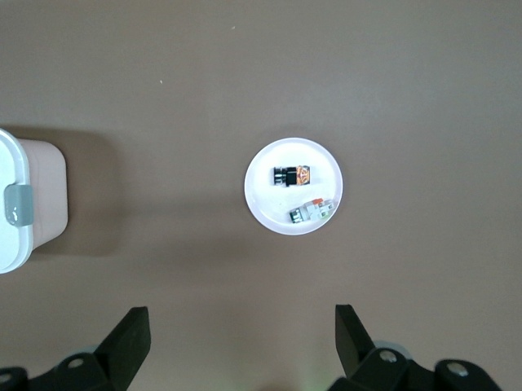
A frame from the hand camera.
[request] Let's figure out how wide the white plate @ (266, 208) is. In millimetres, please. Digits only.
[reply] 188
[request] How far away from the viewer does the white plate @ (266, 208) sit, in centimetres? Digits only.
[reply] 61.9
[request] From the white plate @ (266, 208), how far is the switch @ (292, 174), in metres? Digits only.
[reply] 0.086
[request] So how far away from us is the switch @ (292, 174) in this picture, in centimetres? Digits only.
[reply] 58.6
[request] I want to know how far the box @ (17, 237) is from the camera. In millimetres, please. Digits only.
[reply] 495
